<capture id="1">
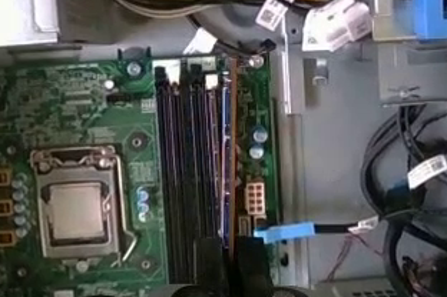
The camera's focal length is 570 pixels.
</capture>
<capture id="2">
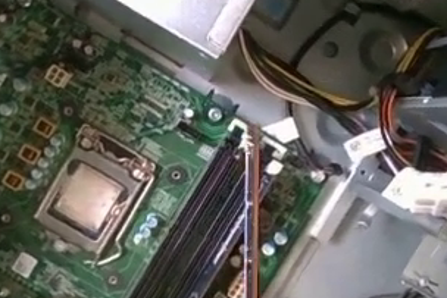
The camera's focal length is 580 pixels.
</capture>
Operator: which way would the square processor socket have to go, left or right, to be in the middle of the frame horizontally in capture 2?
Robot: right
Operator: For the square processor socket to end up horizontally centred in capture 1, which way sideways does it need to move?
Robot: right
